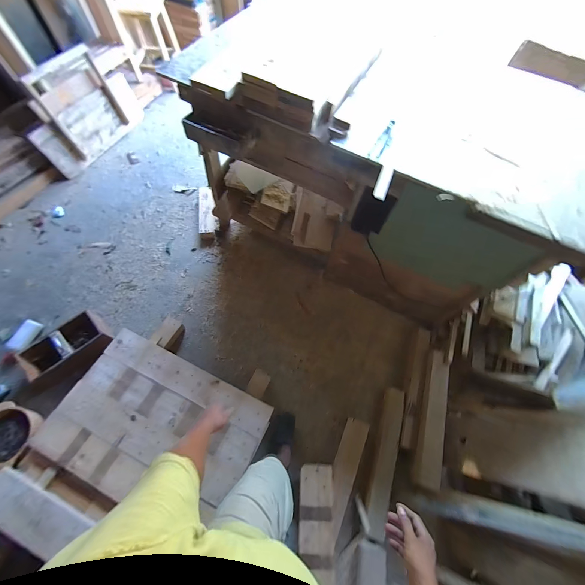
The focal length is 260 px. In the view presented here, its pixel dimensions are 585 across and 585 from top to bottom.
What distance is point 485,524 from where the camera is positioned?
94.2 centimetres

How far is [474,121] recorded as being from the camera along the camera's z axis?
3.732 feet

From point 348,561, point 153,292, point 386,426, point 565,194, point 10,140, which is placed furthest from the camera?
point 10,140

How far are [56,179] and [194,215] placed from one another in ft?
3.630

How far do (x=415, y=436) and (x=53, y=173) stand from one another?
288.3 cm

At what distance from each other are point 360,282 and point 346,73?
3.040ft

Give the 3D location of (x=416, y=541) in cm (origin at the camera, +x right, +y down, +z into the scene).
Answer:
(23.6, 47.4, 50.4)

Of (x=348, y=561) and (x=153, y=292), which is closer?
(x=348, y=561)

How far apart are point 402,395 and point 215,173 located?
1479 millimetres

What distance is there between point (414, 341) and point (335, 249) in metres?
0.715

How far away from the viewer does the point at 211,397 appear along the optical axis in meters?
1.197

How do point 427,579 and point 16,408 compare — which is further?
point 16,408

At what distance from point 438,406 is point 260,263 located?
1232 mm

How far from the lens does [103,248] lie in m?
1.672

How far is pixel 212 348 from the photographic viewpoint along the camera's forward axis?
144.6 centimetres

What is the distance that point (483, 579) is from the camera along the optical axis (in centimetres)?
102.6

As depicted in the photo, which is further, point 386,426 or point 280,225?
point 280,225

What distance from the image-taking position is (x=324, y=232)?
1.412m

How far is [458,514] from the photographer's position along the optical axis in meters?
1.000

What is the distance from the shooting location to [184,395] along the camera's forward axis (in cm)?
120.0

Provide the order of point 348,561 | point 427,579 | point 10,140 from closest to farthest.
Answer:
point 427,579, point 348,561, point 10,140

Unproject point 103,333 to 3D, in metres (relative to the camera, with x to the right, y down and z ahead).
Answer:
(-0.950, 0.209, 1.334)

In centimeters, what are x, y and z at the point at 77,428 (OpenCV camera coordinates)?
(-90.8, 57.4, 111.9)
